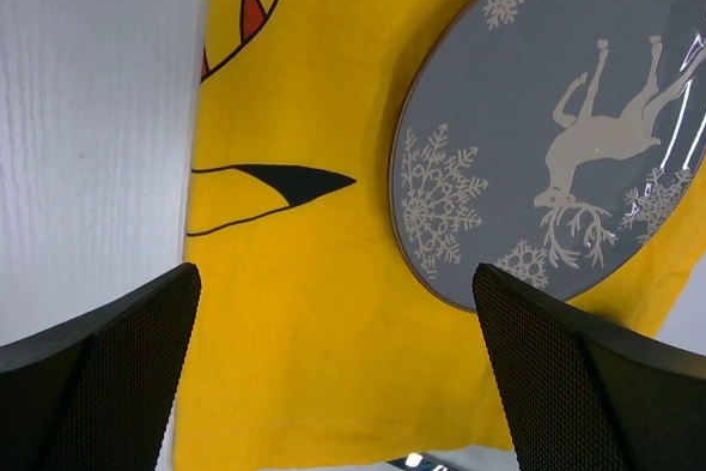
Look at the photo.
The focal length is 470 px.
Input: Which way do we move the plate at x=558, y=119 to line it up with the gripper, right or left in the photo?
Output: left
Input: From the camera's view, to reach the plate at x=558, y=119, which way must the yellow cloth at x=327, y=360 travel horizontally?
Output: right
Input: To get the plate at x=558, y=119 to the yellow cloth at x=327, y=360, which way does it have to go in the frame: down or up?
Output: down
